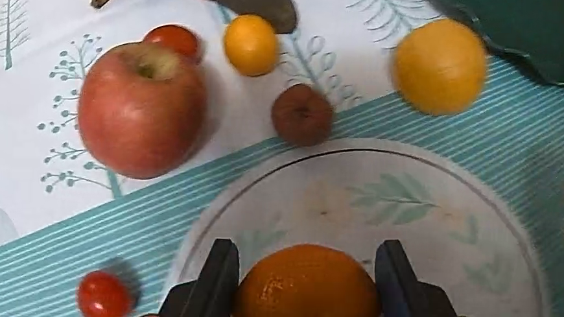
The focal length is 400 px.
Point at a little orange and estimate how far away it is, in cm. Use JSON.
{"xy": [250, 44], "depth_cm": 20.9}
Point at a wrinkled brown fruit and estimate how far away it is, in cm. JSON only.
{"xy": [301, 114], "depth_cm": 19.2}
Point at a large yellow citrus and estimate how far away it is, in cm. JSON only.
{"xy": [440, 67], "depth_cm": 18.9}
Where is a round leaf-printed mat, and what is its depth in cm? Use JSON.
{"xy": [466, 230], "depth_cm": 19.5}
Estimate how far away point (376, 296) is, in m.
0.104
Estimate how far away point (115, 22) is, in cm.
24.6
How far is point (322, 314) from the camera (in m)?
0.094
